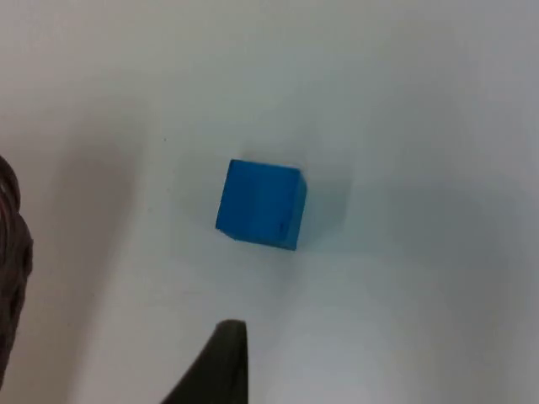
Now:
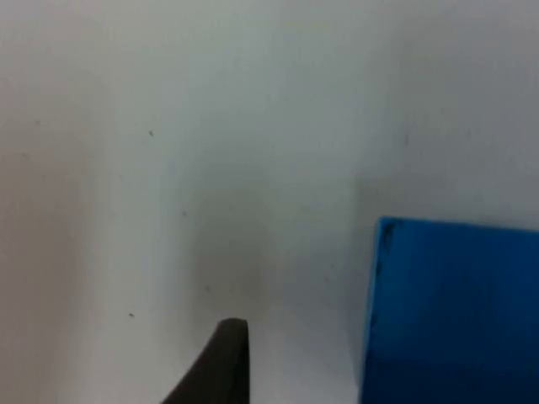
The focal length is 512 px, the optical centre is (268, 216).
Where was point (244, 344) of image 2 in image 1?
on the gripper
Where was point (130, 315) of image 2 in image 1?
[155, 211]
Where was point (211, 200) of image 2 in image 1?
[190, 173]
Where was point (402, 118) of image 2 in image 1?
[261, 150]
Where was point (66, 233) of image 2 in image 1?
[134, 181]
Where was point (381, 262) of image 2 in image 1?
[230, 176]
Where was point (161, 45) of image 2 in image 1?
[180, 117]
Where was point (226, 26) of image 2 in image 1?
[205, 113]
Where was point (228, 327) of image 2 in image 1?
on the gripper
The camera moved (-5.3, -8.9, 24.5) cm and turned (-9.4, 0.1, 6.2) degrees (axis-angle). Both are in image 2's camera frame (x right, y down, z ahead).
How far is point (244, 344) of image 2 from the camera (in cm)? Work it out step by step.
Same point in image 1: it moves with the camera, so can't triangulate
Estimated depth ≈ 10.1 cm
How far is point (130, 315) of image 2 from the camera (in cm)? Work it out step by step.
Same point in image 1: (155, 211)
Lens distortion: small
Corrected for the turn = (155, 211) rotated by (9.4, -0.1, -6.2) degrees = (148, 139)
Disparity in y = 139 − 315 = -176 px
Pixels from centre = 139 − 216 = -77 px
Depth = (focal length × move down − pixels from centre × move ahead) ÷ disparity = (512 × (-8.9) − (-77) × 24.5) ÷ (-176) = (-4556.8 − (-1886.5)) ÷ (-176) = -2670.3 ÷ (-176) = 15.2 cm
